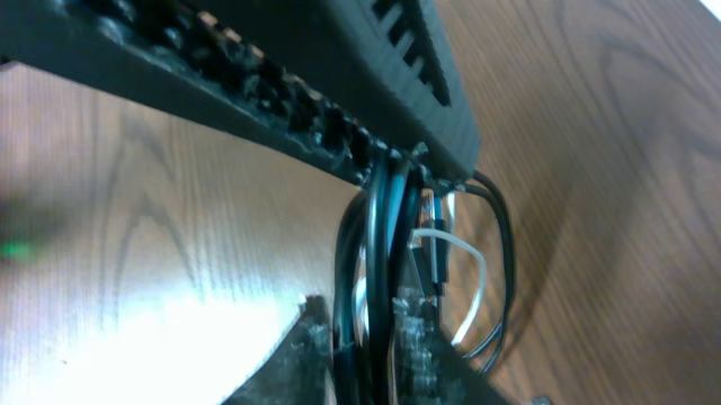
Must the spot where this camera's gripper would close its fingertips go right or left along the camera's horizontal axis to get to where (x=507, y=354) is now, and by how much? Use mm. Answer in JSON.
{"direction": "right", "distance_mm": 110}

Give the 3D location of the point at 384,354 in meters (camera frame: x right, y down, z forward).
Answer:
(0.006, 0.035, 0.082)

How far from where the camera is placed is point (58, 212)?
13.82 inches

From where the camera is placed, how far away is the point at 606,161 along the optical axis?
30.5cm

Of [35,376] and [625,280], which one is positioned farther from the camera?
[35,376]

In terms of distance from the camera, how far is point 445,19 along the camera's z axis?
37.4 cm

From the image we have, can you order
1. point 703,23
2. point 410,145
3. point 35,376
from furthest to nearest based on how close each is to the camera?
point 703,23
point 35,376
point 410,145

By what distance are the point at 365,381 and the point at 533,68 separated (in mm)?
350

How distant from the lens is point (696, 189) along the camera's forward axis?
289 mm

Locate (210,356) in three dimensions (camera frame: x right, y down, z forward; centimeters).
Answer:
(-11.7, 12.4, 28.9)

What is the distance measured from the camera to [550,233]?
29.0 cm

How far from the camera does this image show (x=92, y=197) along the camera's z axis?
35.2 cm

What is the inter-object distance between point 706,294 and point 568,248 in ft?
0.314

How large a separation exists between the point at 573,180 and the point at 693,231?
9.1 cm

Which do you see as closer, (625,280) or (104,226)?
(625,280)

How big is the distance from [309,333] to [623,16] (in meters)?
0.438

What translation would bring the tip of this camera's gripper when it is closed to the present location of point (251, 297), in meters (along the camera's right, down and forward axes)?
(-0.086, 0.045, 0.206)

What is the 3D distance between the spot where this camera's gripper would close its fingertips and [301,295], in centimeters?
21.1

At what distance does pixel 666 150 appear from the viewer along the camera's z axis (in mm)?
302

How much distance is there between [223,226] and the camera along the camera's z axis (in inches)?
12.78

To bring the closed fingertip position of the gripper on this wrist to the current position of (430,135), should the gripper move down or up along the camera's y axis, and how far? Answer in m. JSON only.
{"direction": "up", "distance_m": 0.046}

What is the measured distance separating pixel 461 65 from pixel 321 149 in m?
0.328

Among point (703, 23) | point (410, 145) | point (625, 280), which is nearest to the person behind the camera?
point (410, 145)

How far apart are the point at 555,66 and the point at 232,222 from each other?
33.2 cm

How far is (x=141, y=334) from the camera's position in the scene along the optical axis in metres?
0.301

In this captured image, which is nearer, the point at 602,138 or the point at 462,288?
the point at 462,288

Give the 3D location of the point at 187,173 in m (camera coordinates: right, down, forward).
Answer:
(-0.162, -0.026, 0.348)
